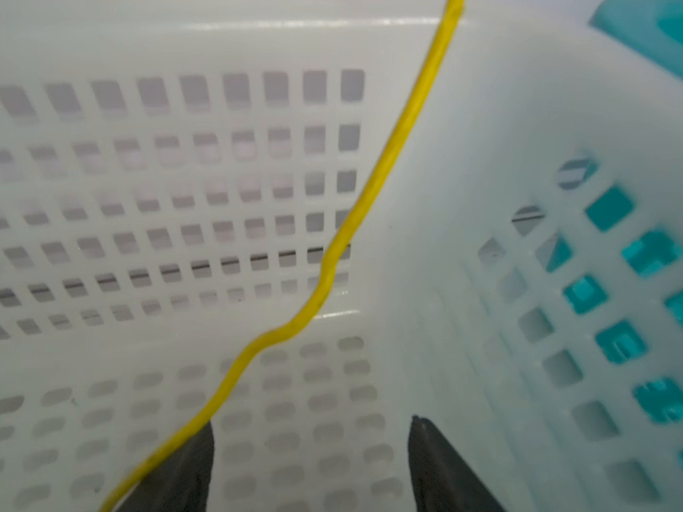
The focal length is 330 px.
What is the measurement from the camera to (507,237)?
3.44 inches

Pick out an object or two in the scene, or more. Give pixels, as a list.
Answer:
- yellow cable [381,172]

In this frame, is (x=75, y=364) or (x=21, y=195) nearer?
(x=21, y=195)

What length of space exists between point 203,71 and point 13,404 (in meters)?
0.127

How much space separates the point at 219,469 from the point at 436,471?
71 mm

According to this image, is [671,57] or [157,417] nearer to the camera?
[671,57]

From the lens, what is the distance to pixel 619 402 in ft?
0.218

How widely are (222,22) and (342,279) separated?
0.089 metres

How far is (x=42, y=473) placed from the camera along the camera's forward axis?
10.0cm

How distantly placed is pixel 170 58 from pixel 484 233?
0.295 feet

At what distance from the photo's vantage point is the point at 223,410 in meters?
0.117

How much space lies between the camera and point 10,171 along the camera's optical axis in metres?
0.082

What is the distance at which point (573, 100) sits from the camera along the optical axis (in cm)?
7.5

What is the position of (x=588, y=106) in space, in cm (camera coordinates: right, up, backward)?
(5.0, 2.9, -7.2)

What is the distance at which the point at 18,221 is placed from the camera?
0.090 m

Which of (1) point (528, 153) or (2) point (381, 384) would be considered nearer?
(1) point (528, 153)

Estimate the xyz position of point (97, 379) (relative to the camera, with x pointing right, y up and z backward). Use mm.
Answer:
(-91, -43, -117)

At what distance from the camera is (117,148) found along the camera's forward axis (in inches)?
3.42
